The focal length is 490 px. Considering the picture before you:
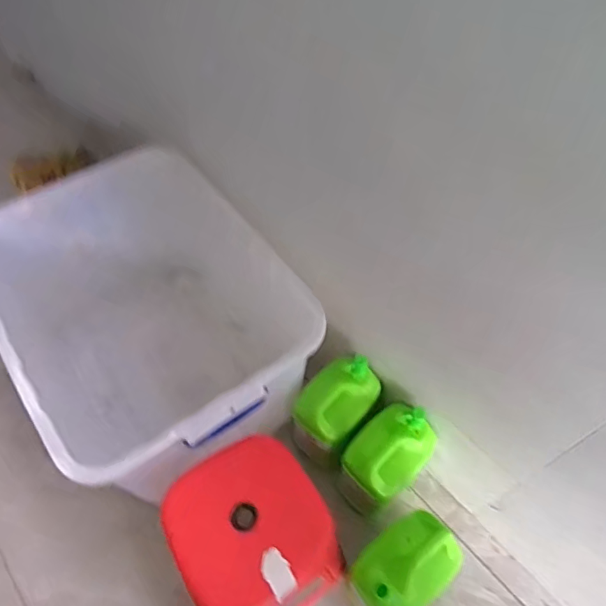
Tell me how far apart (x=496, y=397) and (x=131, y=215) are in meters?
1.033

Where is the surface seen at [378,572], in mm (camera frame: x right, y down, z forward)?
(138, 491, 889)

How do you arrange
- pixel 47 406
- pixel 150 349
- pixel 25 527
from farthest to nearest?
pixel 150 349 > pixel 47 406 > pixel 25 527

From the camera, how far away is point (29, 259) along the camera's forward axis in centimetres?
121.2

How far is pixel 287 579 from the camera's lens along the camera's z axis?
0.802 meters

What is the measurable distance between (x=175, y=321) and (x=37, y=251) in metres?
0.413

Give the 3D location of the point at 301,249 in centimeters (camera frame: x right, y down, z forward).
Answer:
(-0.3, -11.6, 106.0)

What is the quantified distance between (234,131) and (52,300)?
2.163 feet

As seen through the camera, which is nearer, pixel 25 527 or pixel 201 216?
pixel 25 527

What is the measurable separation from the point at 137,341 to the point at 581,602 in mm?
1242

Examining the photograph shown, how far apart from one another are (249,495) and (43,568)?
61.1 centimetres

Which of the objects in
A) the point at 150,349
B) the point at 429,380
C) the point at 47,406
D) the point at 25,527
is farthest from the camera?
the point at 150,349

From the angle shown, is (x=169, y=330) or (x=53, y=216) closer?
(x=53, y=216)

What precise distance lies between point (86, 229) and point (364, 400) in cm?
84.9

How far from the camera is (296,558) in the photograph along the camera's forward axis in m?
0.806

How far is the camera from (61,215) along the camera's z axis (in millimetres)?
1242

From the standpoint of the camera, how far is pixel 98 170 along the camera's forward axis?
4.105 feet

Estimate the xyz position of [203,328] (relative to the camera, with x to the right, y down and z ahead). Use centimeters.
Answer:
(-30.3, 7.8, 147.9)

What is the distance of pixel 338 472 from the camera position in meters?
1.154

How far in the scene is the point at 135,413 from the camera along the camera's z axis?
138.6 cm

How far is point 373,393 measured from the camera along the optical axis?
1080 mm

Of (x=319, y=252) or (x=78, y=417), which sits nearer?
(x=319, y=252)

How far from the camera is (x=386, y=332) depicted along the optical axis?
1.068 m
